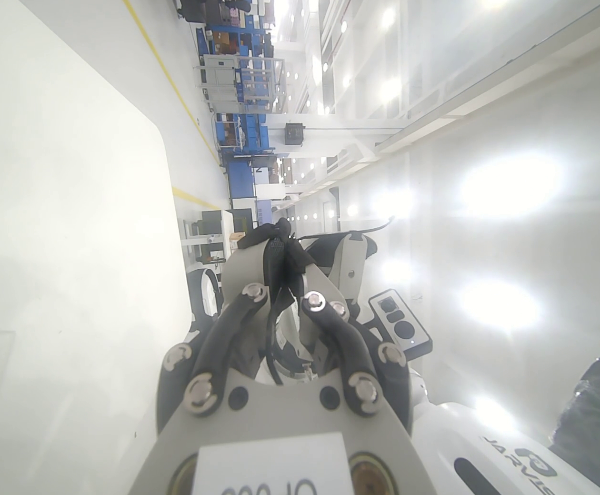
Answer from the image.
Which is the closer of the two, the spot at pixel (x=362, y=94) or the spot at pixel (x=290, y=192)? Reply in plain English.
Measured from the camera, the closer of the spot at pixel (x=362, y=94) and the spot at pixel (x=290, y=192) is the spot at pixel (x=362, y=94).
Which is the closer of the two, the spot at pixel (x=53, y=259) or the spot at pixel (x=414, y=154)? Reply in plain English.
Measured from the camera, the closer of the spot at pixel (x=53, y=259) and the spot at pixel (x=414, y=154) is the spot at pixel (x=53, y=259).
Which is the closer of the two, the spot at pixel (x=325, y=32) or the spot at pixel (x=437, y=98)? Reply in plain English.
Measured from the camera, the closer of the spot at pixel (x=325, y=32) and the spot at pixel (x=437, y=98) is the spot at pixel (x=437, y=98).
